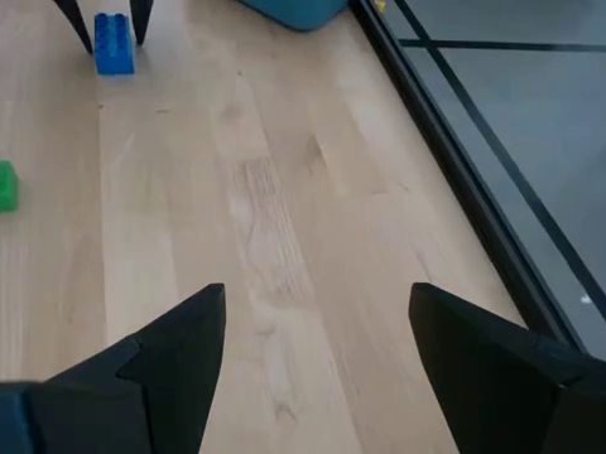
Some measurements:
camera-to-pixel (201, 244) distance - 29 cm
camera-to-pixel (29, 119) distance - 32 cm
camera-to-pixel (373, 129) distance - 40 cm
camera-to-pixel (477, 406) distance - 8 cm
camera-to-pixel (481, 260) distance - 34 cm
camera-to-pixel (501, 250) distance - 34 cm
